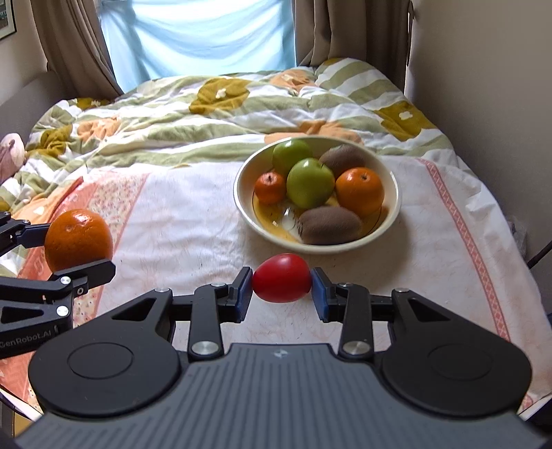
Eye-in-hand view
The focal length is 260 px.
For the large orange at (359, 189) to be centred across the width of the image, it must move to the left.
the depth move for the kiwi at (324, 225) to reach the small red tomato at (282, 278), relative to the camera, is closer
the small red tomato at (282, 278) is the destination; in depth from the camera, the large orange at (359, 189) goes closer
The small red tomato at (282, 278) is the target; the vertical direction the large orange at (359, 189) needs to travel in the image is down.
